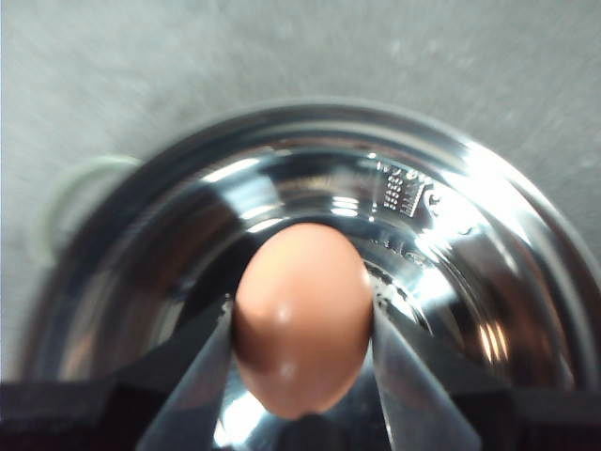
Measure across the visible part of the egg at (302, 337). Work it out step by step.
True span ≈ 5.4 cm
Endpoints: (302, 224), (302, 415)
Apparent span = 415 - 224 = 191 px
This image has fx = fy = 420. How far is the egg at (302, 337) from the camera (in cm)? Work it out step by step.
Distance = focal length · true span / apparent span = 420 · 5.4 / 191 = 11.9 cm
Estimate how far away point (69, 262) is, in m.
0.18
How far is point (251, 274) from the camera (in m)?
0.12
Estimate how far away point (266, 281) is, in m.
0.12
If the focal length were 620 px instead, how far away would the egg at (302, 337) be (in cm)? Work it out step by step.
Distance = focal length · true span / apparent span = 620 · 5.4 / 191 = 17.5 cm
